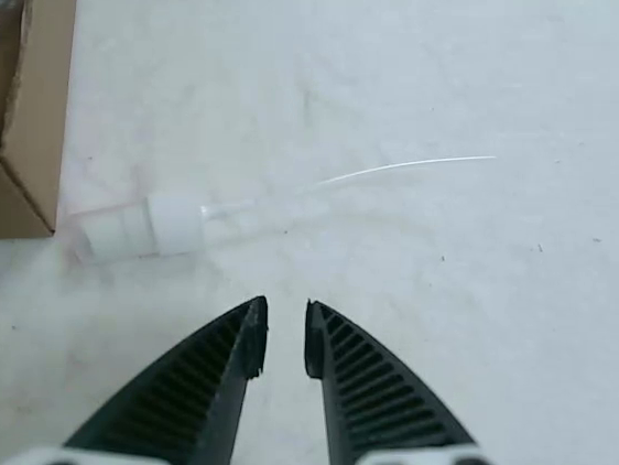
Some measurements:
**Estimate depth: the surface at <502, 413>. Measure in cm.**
Seen from the camera, the surface at <502, 413> lies at a depth of 18.3 cm.

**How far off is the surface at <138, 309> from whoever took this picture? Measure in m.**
From the lens, the surface at <138, 309> is about 0.175 m away.

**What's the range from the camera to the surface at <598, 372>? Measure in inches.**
In camera coordinates, the surface at <598, 372> has a depth of 7.8 in.

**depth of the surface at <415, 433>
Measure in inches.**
Along the camera's viewing axis, the surface at <415, 433> is 3.5 in out.

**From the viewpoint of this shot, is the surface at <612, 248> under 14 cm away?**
No

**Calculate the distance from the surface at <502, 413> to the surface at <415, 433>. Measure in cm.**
From the surface at <502, 413> to the surface at <415, 433> it is 11.3 cm.

